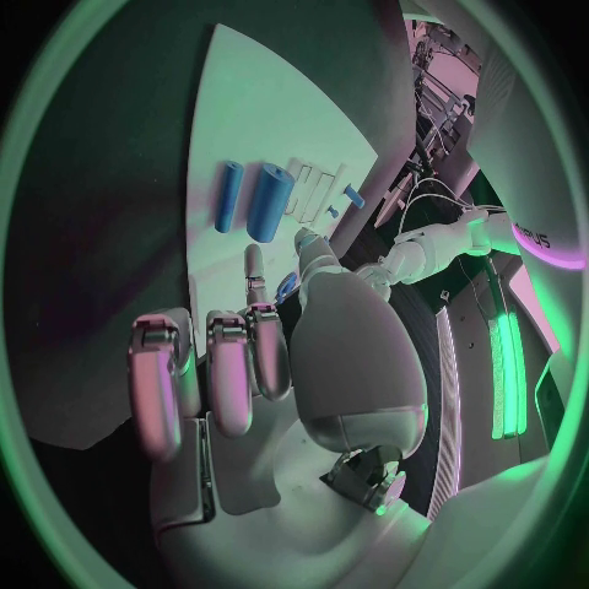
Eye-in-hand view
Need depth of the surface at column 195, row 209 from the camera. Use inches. In this image, the depth of the surface at column 195, row 209 is roughly 4.5 inches.
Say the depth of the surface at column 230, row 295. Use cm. The estimated depth of the surface at column 230, row 295 from the camera is 24.5 centimetres.
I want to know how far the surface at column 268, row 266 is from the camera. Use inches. Measured from the camera, the surface at column 268, row 266 is 11.2 inches away.
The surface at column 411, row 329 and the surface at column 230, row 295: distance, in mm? The estimated distance from the surface at column 230, row 295 to the surface at column 411, row 329 is 2151 millimetres.
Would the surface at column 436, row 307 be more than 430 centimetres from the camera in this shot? no
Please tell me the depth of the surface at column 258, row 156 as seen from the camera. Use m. The camera sees the surface at column 258, row 156 at a depth of 0.124 metres.
